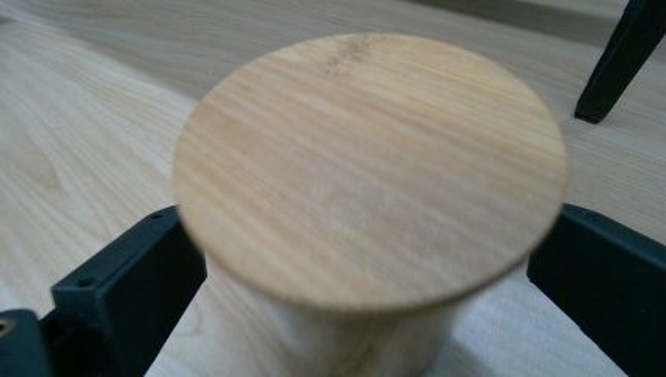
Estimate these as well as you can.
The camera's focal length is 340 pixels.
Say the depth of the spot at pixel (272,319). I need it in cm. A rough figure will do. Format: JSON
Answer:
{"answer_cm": 14}
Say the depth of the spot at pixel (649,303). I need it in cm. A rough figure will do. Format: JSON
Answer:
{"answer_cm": 6}
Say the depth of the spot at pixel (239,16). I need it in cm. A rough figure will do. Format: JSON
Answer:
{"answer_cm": 31}
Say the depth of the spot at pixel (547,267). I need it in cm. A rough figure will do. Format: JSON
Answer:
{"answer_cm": 9}
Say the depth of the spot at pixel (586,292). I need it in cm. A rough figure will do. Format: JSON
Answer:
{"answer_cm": 8}
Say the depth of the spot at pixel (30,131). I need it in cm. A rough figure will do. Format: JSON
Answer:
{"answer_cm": 23}
